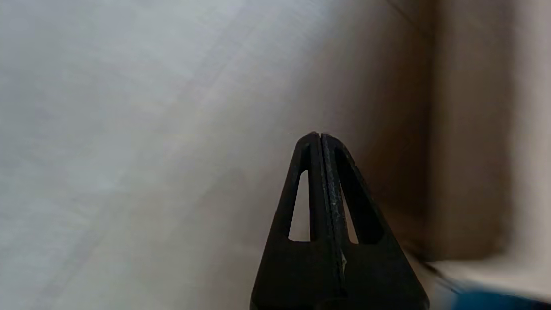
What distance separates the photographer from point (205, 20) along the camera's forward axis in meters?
0.23

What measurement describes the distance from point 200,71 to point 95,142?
0.286ft

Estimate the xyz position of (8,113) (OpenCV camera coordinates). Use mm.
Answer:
(-176, -27, 223)

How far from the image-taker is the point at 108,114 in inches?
9.05

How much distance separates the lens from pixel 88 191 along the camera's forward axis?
236mm

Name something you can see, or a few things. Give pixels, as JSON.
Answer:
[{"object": "cardboard wall", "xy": [466, 149]}]

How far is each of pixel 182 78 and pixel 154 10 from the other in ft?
0.16

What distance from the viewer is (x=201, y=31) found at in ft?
0.77

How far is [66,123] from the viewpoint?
225 mm

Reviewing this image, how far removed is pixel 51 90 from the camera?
0.22m

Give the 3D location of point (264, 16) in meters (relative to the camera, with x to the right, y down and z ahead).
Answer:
(-0.008, -0.102, 0.242)

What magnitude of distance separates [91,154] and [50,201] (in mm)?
44

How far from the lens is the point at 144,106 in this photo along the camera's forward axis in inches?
9.23

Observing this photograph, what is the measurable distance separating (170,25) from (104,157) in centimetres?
10.2

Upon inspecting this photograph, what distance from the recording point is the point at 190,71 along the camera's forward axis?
23.8 cm
